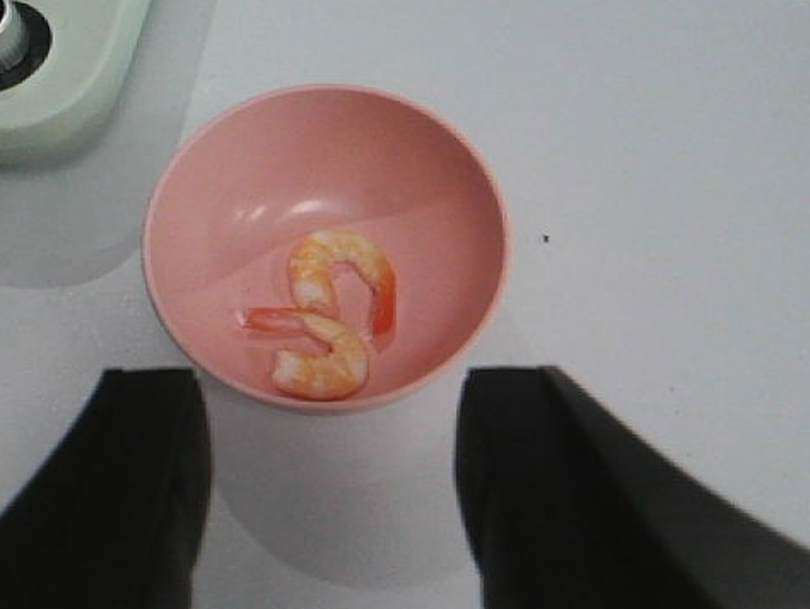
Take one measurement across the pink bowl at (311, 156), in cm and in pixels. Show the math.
Actual size ≈ 13.2 cm
Opposite edges: (144, 248), (508, 248)
Size in the image = 508 - 144 = 364 px
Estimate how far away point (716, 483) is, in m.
0.32
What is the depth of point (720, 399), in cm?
33.3
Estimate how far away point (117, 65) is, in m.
0.36
